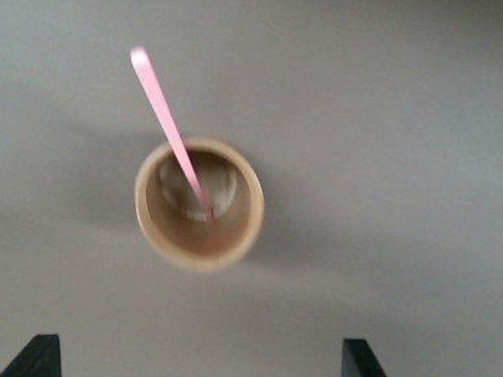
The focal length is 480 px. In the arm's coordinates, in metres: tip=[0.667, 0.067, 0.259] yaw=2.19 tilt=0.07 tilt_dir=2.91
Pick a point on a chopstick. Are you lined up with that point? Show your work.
Chopstick: pixel (167, 129)
Where the gripper would land: (206, 242)
Gap right in the image ≈ -0.020 m
Gap up in the image ≈ 0.078 m
Image right, in the arm's axes = (cos(yaw), sin(yaw)) = (cos(2.19), sin(2.19)) = (-0.580, 0.814)
Image up, in the arm's axes = (-sin(yaw), cos(yaw)) = (-0.814, -0.580)
Move = gap right × image right + gap up × image up = -0.020 × (-0.580, 0.814) + 0.078 × (-0.814, -0.580) = (-0.052, -0.062) m
Goal = tip + move = (0.667, 0.067) + (-0.052, -0.062) = (0.615, 0.005) m
Distance to move = √((-0.052)² + (-0.062)²) = 0.081 m
Lined up (within 0.02 m)? 0.081 ≥ 0.02, so no
